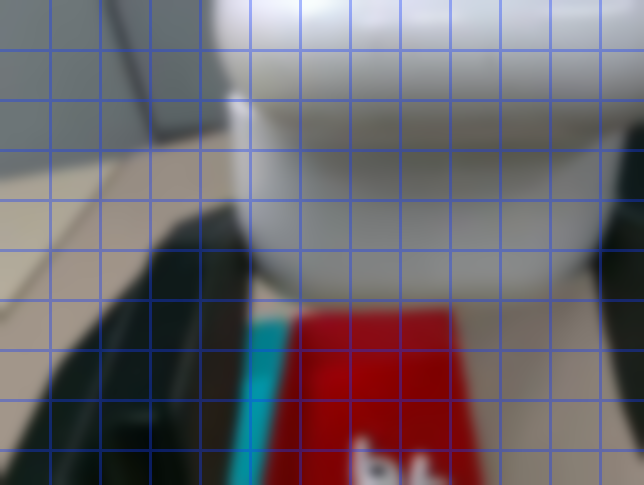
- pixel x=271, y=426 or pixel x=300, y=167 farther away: pixel x=271, y=426
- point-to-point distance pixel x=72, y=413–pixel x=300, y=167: 35 millimeters
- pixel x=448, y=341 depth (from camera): 311 millimeters
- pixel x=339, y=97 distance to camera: 65 millimeters
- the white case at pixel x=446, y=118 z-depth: 67 millimeters
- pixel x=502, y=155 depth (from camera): 78 millimeters
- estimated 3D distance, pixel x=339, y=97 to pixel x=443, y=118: 11 millimeters
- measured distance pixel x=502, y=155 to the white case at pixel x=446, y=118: 14 millimeters
